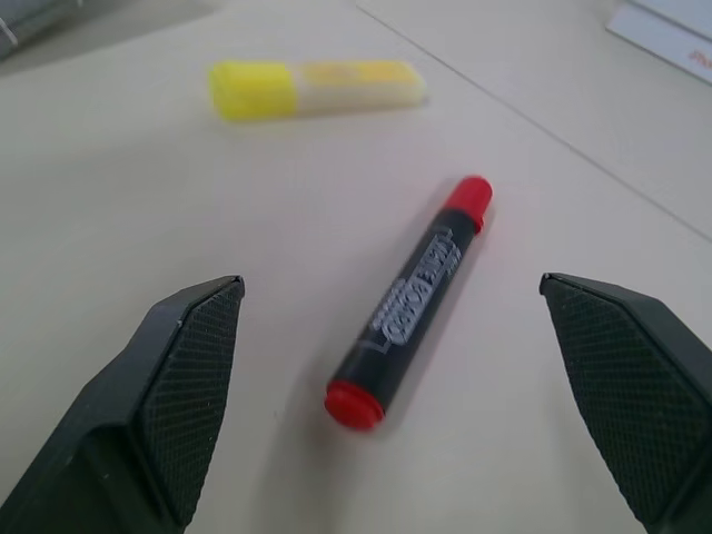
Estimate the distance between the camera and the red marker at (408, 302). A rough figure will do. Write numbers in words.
one hundred forty-three millimetres
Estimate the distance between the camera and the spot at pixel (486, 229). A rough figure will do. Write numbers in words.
one hundred ninety-four millimetres
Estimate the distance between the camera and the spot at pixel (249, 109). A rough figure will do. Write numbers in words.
one hundred eighty-eight millimetres
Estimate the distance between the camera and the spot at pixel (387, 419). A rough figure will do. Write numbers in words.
one hundred twenty-eight millimetres
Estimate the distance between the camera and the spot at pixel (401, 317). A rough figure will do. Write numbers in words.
one hundred thirty-nine millimetres
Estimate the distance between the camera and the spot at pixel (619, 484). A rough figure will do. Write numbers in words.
seventy-three millimetres
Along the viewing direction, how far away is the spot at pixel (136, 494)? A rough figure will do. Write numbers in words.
sixty millimetres
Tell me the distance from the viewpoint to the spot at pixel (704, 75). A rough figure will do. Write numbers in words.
three hundred eighty-one millimetres
